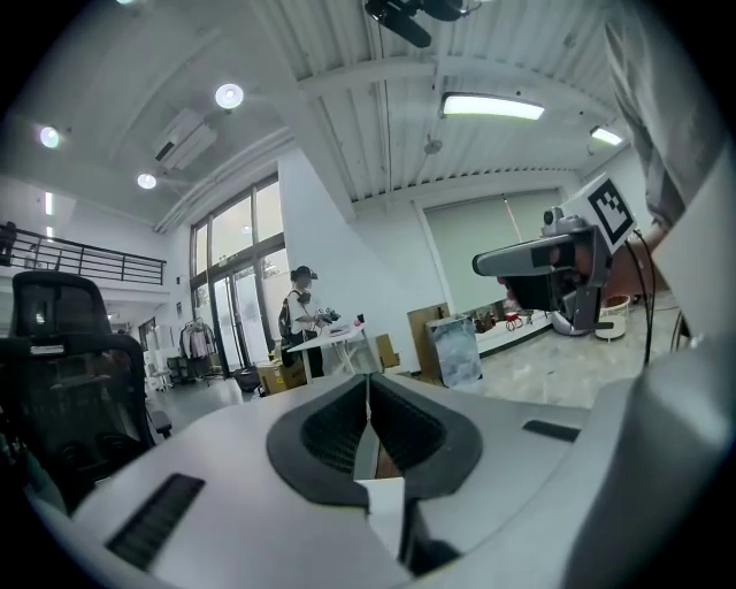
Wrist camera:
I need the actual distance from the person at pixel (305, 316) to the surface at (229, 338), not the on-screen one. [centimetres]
285.9 cm
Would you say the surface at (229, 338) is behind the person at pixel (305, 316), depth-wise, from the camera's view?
Yes
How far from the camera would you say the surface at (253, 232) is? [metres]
3.210 m
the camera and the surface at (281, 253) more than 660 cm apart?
No
